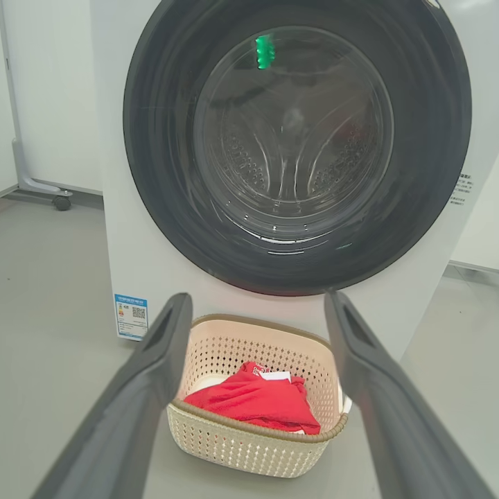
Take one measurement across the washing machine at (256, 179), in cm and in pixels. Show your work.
Real size ~ 58.1 cm
Endpoints: (103, 179), (486, 179)
Size in the image = 486 - 103 = 383 px
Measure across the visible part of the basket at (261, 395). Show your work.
Real size ~ 23.9 cm
Endpoints: (241, 469), (281, 325)
Size in the image = sqrt((281 - 241)**2 + (469 - 325)**2) = 149 px
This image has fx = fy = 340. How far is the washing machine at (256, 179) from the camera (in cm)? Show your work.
Depth = focal length * real size / size in the image = 340 * 58.1 / 383 = 51.6 cm
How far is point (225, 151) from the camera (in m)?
0.54
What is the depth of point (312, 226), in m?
0.55
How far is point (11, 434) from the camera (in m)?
0.52
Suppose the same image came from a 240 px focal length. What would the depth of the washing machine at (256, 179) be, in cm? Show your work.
Depth = focal length * real size / size in the image = 240 * 58.1 / 383 = 36.4 cm
